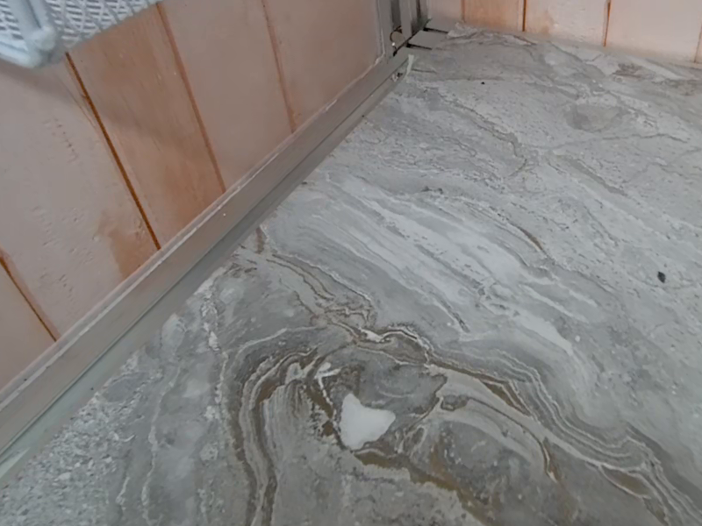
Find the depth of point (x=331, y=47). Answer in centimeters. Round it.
41
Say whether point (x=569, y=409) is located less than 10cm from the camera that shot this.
no
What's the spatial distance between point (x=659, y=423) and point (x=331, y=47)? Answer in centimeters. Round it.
31
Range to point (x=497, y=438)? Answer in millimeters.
209
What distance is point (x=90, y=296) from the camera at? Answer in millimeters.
341
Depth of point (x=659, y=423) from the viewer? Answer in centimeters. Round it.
20
